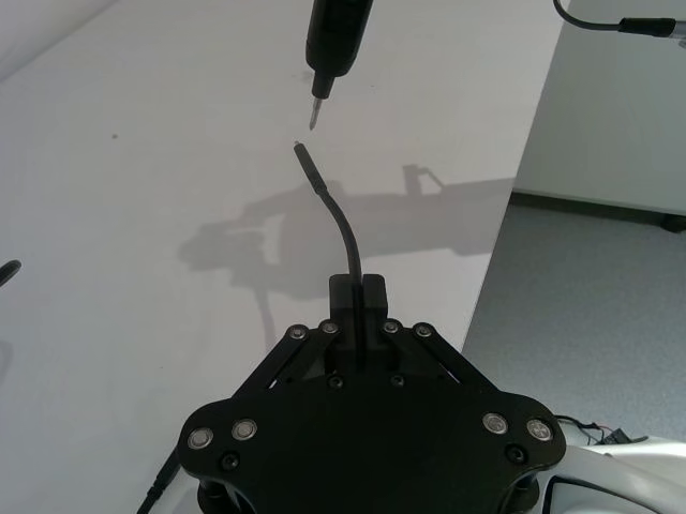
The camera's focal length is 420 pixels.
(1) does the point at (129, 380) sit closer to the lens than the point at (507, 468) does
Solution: No.
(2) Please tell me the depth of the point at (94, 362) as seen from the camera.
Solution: Approx. 0.294 meters.
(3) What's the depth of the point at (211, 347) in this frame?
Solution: Approx. 0.286 meters.
